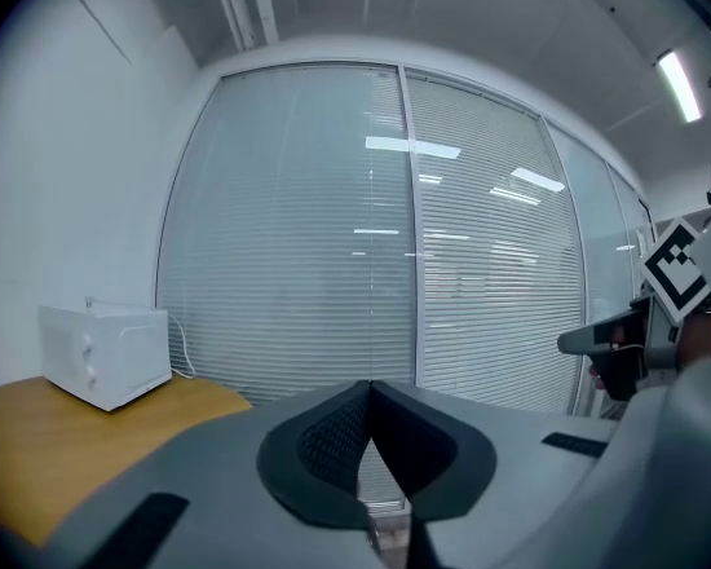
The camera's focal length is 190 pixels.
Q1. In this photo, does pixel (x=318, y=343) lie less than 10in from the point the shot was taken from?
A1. no

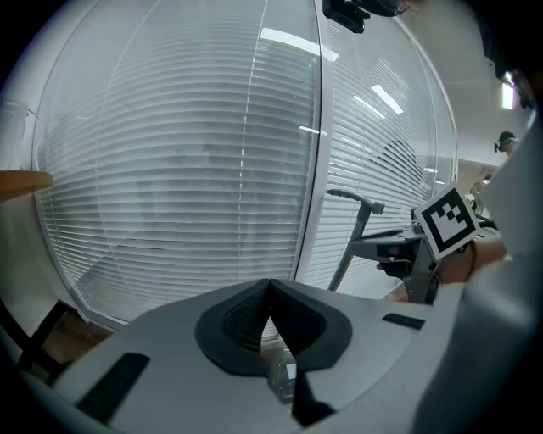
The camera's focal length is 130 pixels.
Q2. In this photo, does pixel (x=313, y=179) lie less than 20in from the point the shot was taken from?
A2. yes

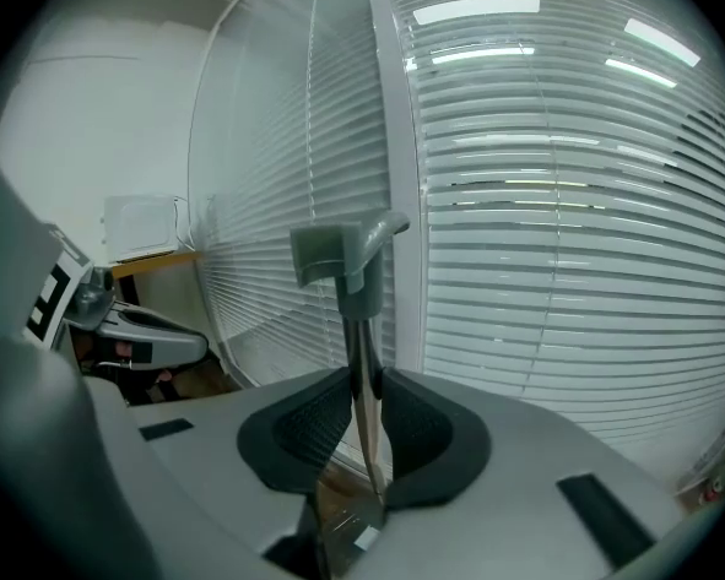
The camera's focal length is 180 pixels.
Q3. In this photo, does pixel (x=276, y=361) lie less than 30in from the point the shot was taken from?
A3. yes

